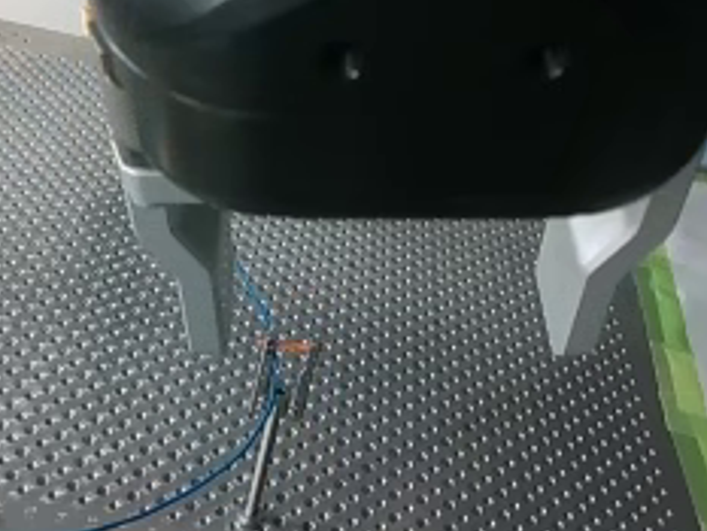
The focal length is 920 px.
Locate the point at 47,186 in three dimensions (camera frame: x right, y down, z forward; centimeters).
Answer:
(-28.6, -7.4, 85.3)

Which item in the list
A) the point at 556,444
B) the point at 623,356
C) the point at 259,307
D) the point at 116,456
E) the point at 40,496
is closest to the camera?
the point at 40,496

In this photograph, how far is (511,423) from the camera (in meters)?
0.740

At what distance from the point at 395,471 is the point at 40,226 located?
38.3cm

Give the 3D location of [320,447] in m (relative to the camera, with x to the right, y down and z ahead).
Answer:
(-0.025, 0.135, 0.677)

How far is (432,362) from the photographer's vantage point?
77.6 centimetres

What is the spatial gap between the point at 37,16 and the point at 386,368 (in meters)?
1.095

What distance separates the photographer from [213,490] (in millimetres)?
625

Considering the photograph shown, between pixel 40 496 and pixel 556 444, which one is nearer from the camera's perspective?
pixel 40 496

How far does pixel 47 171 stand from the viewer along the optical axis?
34.24 inches

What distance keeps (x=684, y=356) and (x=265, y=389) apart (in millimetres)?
401

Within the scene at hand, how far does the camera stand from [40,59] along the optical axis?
1.033 m

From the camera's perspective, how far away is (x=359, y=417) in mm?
710

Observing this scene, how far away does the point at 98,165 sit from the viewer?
2.942 feet

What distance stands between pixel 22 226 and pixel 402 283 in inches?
13.49

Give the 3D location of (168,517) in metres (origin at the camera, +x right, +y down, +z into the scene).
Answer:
(-0.122, 0.166, 0.601)

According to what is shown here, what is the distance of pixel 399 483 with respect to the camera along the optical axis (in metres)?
0.665

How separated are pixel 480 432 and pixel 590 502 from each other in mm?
95

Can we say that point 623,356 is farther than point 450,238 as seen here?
No

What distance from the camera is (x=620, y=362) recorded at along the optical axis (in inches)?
32.67

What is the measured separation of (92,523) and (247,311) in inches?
9.55

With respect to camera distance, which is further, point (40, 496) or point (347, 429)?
point (347, 429)

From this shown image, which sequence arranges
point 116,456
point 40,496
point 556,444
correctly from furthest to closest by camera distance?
point 556,444 > point 116,456 > point 40,496
